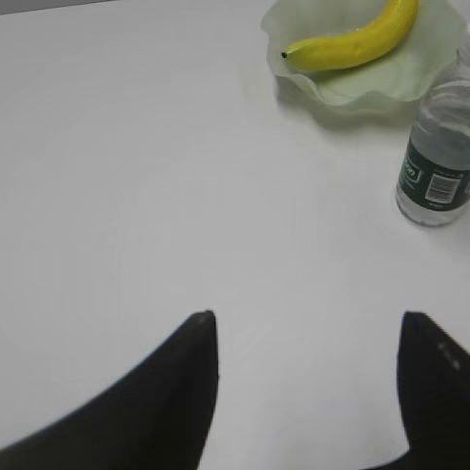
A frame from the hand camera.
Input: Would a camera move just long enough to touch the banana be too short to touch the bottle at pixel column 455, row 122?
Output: no
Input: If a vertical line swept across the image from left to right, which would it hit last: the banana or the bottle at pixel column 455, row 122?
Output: the bottle
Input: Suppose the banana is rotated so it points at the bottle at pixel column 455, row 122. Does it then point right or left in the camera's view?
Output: right
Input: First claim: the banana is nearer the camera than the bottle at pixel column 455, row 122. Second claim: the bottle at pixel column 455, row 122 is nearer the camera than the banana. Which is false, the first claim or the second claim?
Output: the first claim
